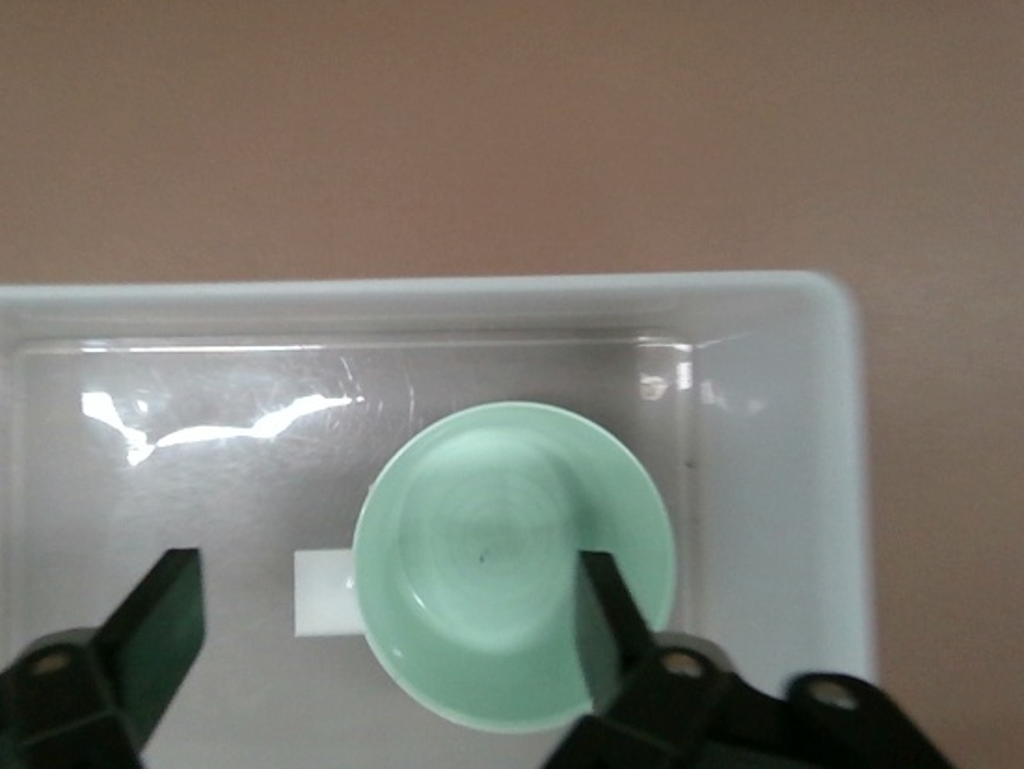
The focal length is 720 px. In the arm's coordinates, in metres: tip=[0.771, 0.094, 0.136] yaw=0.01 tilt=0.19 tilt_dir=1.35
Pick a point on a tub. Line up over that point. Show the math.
Tub: pixel (838, 434)
Where the gripper would land: (396, 510)
Error right in the picture ≈ 0.138 m
Error up in the picture ≈ 0.033 m
Picture right, in the arm's axes = (cos(yaw), sin(yaw)) = (cos(0.01), sin(0.01)) = (1.000, 0.010)
Picture up, in the arm's axes = (-sin(yaw), cos(yaw)) = (-0.010, 1.000)
Move = error right × picture right + error up × picture up = 0.138 × (1.000, 0.010) + 0.033 × (-0.010, 1.000) = (0.138, 0.034) m
Goal = tip + move = (0.771, 0.094) + (0.138, 0.034) = (0.909, 0.128) m
Distance to move = √(0.138² + 0.034²) = 0.142 m
Already lined up (within 0.02 m)? 0.142 ≥ 0.02, so no
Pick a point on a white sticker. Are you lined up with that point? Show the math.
White sticker: pixel (323, 594)
Where the gripper would land: (396, 510)
Error right in the picture ≈ -0.031 m
Error up in the picture ≈ -0.036 m
Picture right, in the arm's axes = (cos(yaw), sin(yaw)) = (cos(0.01), sin(0.01)) = (1.000, 0.010)
Picture up, in the arm's axes = (-sin(yaw), cos(yaw)) = (-0.010, 1.000)
Move = error right × picture right + error up × picture up = -0.031 × (1.000, 0.010) + (-0.036) × (-0.010, 1.000) = (-0.031, -0.036) m
Goal = tip + move = (0.771, 0.094) + (-0.031, -0.036) = (0.740, 0.058) m
Distance to move = √((-0.031)² + (-0.036)²) = 0.048 m
Lined up (within 0.02 m)? 0.048 ≥ 0.02, so no
